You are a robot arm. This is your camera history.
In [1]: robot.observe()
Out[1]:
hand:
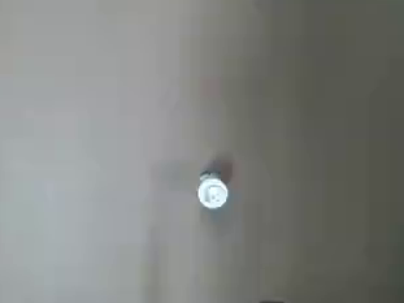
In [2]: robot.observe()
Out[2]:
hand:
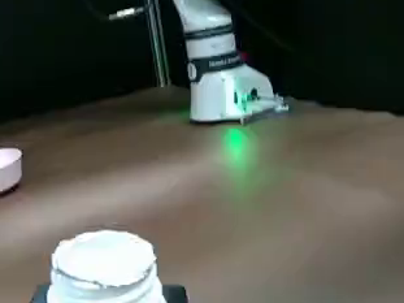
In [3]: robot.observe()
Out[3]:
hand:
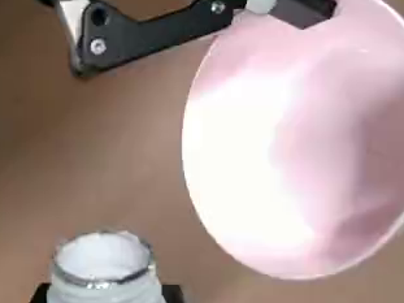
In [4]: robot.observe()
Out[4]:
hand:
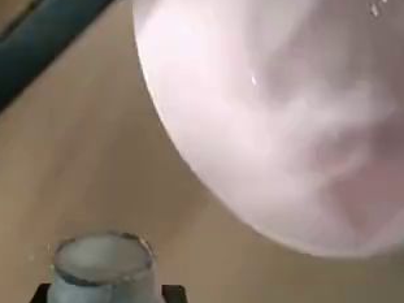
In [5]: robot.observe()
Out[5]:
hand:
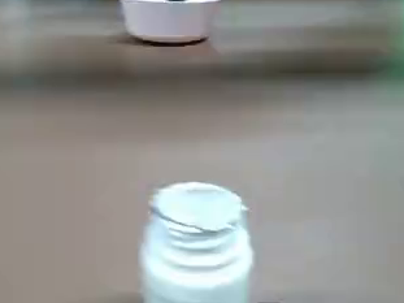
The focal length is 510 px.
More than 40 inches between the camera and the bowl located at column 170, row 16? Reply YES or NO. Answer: NO.
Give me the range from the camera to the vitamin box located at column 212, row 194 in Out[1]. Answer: Approximately 22.5 inches.
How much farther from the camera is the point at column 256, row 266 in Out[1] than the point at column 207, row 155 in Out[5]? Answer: 12.9 inches.
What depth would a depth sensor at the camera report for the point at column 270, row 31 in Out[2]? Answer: Approximately 49.4 inches.
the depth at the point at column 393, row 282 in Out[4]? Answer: Approximately 15.2 inches.
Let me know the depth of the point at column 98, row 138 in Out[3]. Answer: Approximately 23.0 inches.
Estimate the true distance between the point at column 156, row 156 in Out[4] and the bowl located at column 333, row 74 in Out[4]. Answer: Approximately 11.1 inches.
